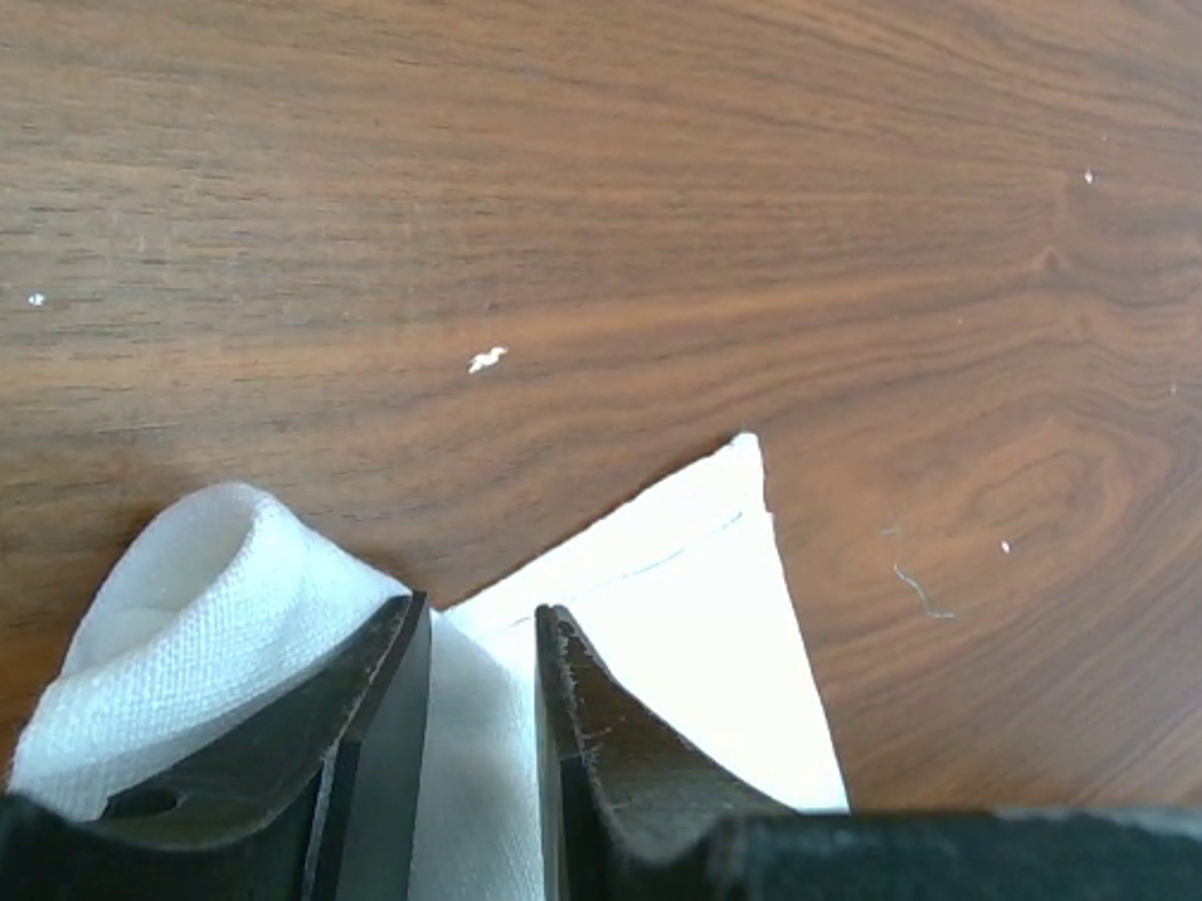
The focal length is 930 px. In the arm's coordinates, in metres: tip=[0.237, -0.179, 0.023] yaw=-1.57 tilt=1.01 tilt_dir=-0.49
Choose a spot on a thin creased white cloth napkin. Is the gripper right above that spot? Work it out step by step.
Thin creased white cloth napkin: pixel (225, 601)
Spot straight below the gripper: (425, 613)
Error right in the image ≈ -0.042 m
Error up in the image ≈ 0.008 m
Image right, in the arm's axes = (cos(yaw), sin(yaw)) = (cos(-1.57), sin(-1.57)) = (0.001, -1.000)
Image up, in the arm's axes = (-sin(yaw), cos(yaw)) = (1.000, 0.001)
Move = error right × image right + error up × image up = -0.042 × (0.001, -1.000) + 0.008 × (1.000, 0.001) = (0.008, 0.042) m
Target = tip + move = (0.237, -0.179) + (0.008, 0.042) = (0.245, -0.137) m
Distance to move = √(0.008² + 0.042²) = 0.043 m
Lined up (within 0.02 m)? 0.043 ≥ 0.02, so no
